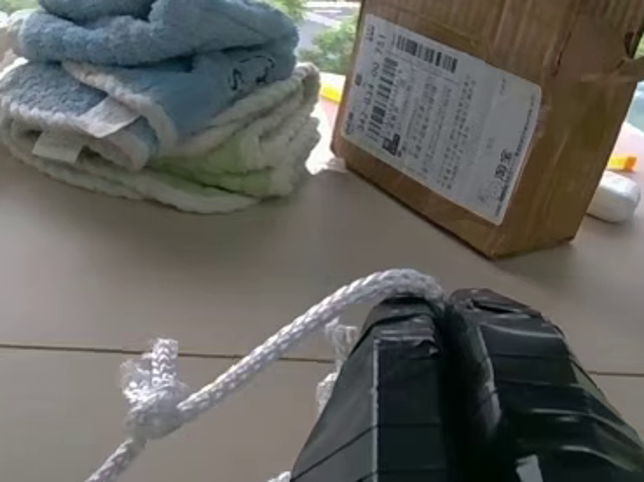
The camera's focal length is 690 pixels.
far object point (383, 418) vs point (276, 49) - Point (276, 49).
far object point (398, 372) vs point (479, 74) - Point (479, 74).
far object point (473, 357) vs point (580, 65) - Point (580, 65).
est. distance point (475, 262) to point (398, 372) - 30 cm.
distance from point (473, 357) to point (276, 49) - 33 cm.
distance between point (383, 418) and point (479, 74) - 31 cm.
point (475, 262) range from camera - 36 cm.
